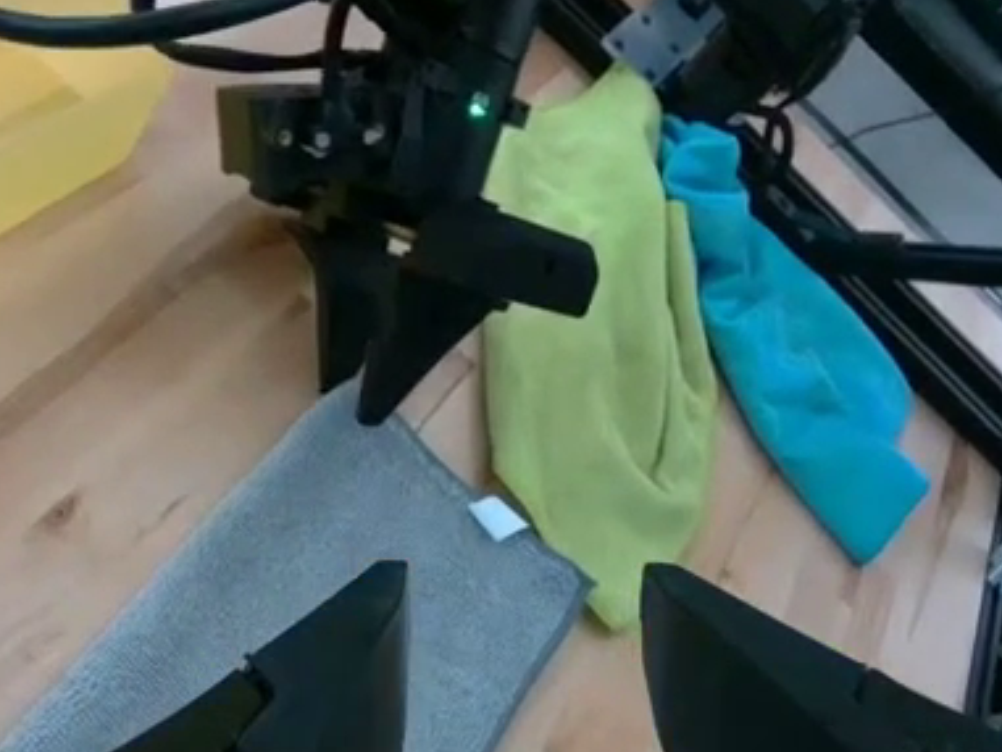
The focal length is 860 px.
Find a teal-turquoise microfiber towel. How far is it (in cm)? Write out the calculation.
Location: (813, 374)
Edges: (663, 170), (906, 513)
Apparent span = √((906 - 663)² + (513 - 170)²) = 420 px
Real span ≈ 26.1 cm
Depth = focal length · real span / apparent span = 860 · 26.1 / 420 = 53.4 cm
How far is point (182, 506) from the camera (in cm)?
34.3
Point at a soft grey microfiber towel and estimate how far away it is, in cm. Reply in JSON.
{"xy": [351, 503], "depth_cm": 37.5}
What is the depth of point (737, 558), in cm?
47.6
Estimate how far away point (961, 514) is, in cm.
59.8
